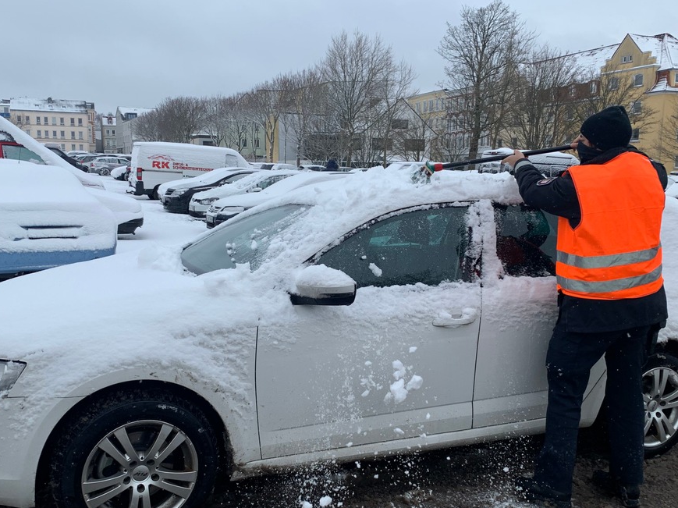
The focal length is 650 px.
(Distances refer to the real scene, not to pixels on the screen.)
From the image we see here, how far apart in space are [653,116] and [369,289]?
55459 mm

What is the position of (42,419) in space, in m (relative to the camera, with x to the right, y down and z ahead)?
(-1.22, 0.68, 2.65)

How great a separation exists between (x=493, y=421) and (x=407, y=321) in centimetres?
77

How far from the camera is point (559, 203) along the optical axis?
10.3 ft

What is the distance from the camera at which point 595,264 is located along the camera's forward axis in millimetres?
3102

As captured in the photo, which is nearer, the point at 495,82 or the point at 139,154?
the point at 139,154

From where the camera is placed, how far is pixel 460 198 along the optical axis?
11.3 ft

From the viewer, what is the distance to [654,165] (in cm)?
339

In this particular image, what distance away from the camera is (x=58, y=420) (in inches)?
106

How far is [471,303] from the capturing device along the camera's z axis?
3288mm

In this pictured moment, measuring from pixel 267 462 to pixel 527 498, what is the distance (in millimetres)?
1445

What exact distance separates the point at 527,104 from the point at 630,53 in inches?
1222

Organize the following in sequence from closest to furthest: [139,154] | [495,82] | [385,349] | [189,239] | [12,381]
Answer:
[12,381] → [385,349] → [189,239] → [139,154] → [495,82]

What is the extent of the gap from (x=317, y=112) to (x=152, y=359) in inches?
1618

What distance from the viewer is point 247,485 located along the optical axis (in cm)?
350

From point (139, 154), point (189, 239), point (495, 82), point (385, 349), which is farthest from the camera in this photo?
point (495, 82)

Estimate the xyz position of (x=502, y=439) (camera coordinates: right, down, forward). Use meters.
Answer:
(0.89, 1.01, 3.47)

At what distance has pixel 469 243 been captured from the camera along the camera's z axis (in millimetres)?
3411

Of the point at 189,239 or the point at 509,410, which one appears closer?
the point at 509,410

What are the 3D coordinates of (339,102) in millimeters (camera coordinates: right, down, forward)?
(55, -9035, 39098)

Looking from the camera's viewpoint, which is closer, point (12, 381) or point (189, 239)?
point (12, 381)

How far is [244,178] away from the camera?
19769mm

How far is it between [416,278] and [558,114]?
33128 mm
